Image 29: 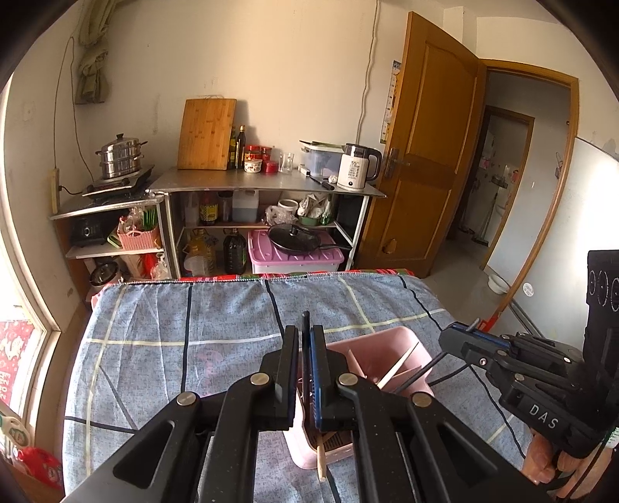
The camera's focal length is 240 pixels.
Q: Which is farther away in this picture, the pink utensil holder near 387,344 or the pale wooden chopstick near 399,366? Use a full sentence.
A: Seen from the camera, of the pink utensil holder near 387,344 and the pale wooden chopstick near 399,366 the further one is the pink utensil holder.
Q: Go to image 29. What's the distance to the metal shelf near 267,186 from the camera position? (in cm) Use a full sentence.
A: Measured from the camera, the metal shelf near 267,186 is 105.1cm away.
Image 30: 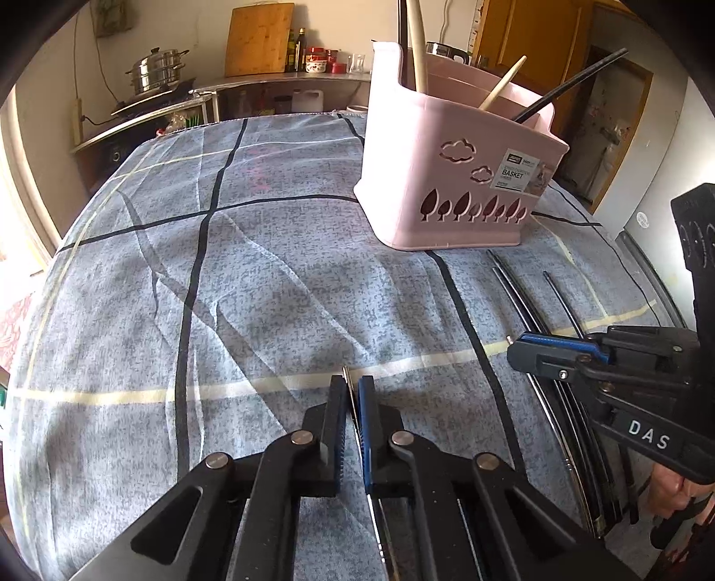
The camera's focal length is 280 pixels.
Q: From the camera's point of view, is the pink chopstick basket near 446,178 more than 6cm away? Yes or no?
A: Yes
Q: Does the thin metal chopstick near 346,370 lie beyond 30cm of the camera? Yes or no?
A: No
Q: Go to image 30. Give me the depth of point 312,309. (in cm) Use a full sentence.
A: The camera is separated from point 312,309 by 14.8cm.
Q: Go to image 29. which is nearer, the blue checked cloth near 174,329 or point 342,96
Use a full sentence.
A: Checking the blue checked cloth near 174,329 against point 342,96, the one with less depth is the blue checked cloth near 174,329.
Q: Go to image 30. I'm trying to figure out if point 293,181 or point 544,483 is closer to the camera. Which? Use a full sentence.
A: Of point 293,181 and point 544,483, nearest the camera position is point 544,483.
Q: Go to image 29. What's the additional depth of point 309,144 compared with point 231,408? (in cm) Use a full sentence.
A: Measured from the camera, point 309,144 sits behind point 231,408 by 112.4cm.
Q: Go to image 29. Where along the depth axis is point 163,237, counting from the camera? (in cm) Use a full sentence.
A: In camera coordinates, point 163,237 has a depth of 99.2cm.
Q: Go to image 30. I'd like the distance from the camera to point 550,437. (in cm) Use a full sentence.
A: Point 550,437 appears at a camera distance of 11.5cm.
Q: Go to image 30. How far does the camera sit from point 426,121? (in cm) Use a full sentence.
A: By my estimate, point 426,121 is 11.8cm from the camera.
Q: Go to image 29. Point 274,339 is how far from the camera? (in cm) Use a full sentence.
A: The range from the camera to point 274,339 is 37.7cm.
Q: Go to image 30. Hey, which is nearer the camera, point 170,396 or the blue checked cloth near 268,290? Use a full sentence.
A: Comparing point 170,396 and the blue checked cloth near 268,290, the smaller distance from the camera belongs to point 170,396.
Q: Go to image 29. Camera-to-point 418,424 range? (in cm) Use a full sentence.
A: By my estimate, point 418,424 is 5.5cm from the camera.
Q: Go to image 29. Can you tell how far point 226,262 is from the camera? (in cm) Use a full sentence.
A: Point 226,262 sits 155.5cm from the camera.
